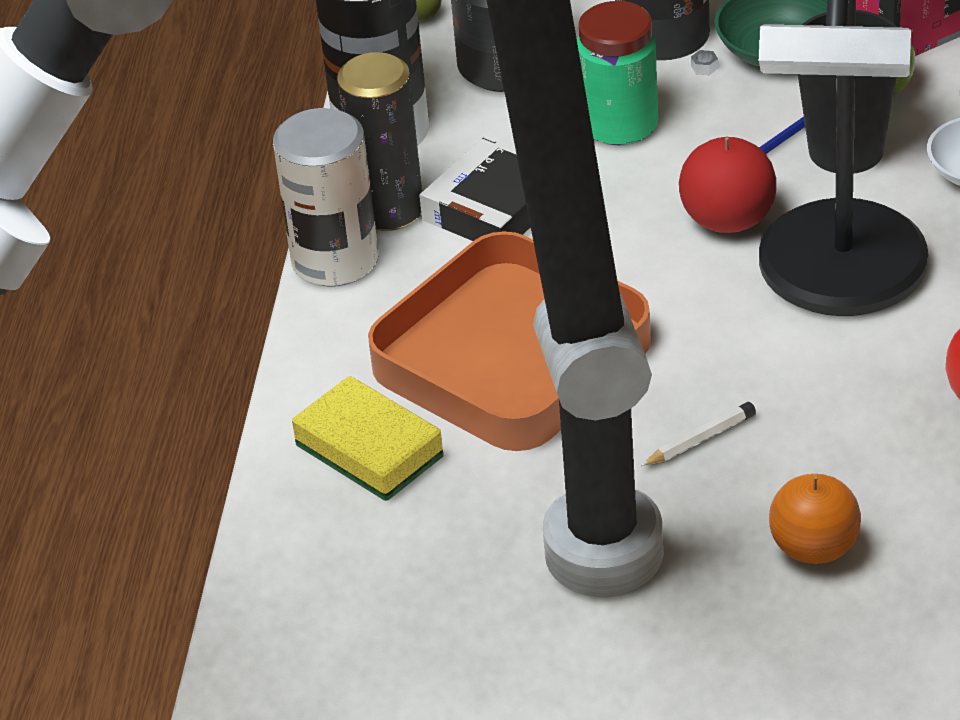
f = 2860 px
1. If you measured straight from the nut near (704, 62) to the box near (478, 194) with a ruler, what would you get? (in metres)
0.25
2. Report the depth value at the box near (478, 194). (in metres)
2.15
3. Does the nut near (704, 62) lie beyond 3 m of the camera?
no
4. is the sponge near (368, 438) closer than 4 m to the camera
yes
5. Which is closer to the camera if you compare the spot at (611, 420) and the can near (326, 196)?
spot at (611, 420)
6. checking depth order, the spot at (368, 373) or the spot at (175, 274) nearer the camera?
spot at (368, 373)
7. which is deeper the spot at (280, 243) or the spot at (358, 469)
spot at (280, 243)
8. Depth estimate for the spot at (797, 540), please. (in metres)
1.85
